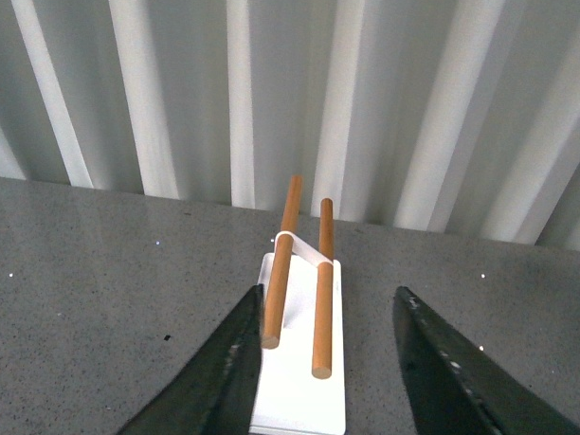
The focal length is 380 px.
which farther the surface at x=153, y=407 or the surface at x=389, y=10: The surface at x=389, y=10.
spatial distance the surface at x=408, y=170 to the surface at x=27, y=17: 58 cm.
the surface at x=572, y=5 to the surface at x=191, y=253 straight line: 58 cm.
the surface at x=33, y=309 camera distance: 44 cm.
distance the surface at x=33, y=309 to the surface at x=153, y=407: 47 cm.
viewer distance to the surface at x=408, y=170: 59 cm.
